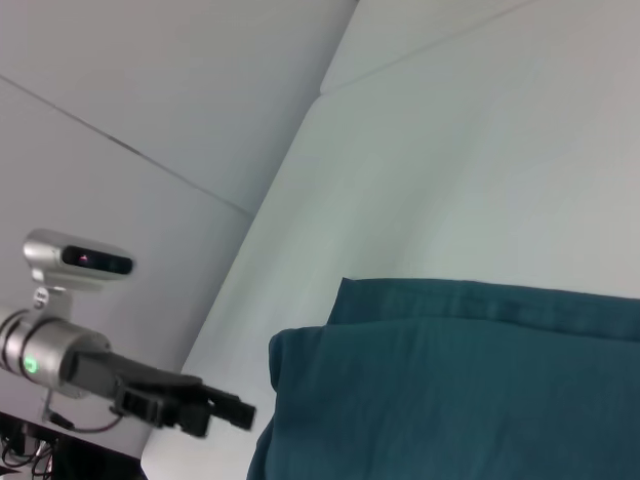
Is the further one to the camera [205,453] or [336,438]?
[205,453]

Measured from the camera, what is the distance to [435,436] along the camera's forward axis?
1.318 feet

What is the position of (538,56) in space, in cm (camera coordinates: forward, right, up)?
(51.3, 18.0, 15.0)

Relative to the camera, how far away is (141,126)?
1048 millimetres

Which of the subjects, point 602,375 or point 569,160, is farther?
point 569,160

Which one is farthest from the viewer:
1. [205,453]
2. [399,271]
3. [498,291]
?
[205,453]

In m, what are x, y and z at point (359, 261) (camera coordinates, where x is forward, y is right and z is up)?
(0.617, 0.039, -0.021)

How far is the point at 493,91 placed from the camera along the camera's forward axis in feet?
1.796

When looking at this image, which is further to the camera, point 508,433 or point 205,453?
point 205,453

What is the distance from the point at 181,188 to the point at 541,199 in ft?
2.526

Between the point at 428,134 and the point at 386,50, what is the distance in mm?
261

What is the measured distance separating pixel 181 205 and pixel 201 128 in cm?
13.9

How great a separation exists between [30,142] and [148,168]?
0.595 ft

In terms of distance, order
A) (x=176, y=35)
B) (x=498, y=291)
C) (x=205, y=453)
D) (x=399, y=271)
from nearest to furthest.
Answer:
(x=498, y=291)
(x=399, y=271)
(x=205, y=453)
(x=176, y=35)

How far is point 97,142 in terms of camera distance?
40.53 inches

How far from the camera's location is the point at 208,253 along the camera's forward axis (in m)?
1.120

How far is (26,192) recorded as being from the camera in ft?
3.280

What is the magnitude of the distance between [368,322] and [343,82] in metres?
0.501

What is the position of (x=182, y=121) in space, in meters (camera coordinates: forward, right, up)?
(1.069, -0.235, 0.202)

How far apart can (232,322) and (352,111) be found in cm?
34.2

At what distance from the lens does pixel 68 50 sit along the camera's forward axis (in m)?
0.990

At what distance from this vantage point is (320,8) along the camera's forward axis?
1.102 metres

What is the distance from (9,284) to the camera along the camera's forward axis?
992 millimetres
